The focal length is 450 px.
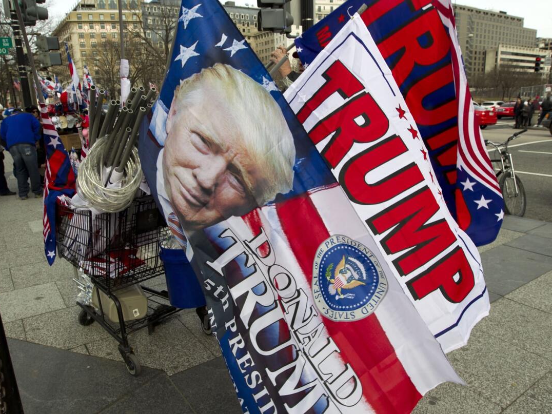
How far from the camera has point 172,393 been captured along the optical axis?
2.93 meters

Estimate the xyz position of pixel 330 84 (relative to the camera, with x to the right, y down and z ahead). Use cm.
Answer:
(23, -52, 189)

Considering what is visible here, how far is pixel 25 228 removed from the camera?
7017 millimetres

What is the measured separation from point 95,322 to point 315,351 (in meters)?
2.82

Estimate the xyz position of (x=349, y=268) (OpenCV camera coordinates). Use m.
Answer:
(0.28, 0.23, 1.73)

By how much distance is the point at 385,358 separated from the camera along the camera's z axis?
66.8 inches

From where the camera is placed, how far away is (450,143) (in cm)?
286

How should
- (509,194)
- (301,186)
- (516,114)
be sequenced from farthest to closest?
(516,114), (509,194), (301,186)

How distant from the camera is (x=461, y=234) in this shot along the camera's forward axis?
222cm

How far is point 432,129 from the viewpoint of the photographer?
2.83 meters

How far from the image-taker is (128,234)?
10.4 feet

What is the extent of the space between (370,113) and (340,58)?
26 cm

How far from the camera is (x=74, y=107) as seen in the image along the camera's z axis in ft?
22.0

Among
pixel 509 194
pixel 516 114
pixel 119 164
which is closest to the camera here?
pixel 119 164

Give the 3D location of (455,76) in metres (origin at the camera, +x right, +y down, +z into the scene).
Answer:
(1.08, -0.79, 2.72)

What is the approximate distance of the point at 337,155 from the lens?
1.90 m

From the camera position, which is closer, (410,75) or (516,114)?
(410,75)

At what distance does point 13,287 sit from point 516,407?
4.71 m

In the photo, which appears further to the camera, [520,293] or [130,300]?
[520,293]

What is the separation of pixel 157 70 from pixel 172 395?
33711mm

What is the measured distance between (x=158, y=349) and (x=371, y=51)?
271cm

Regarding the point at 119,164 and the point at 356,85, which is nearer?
the point at 356,85

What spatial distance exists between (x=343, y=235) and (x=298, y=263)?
0.20m
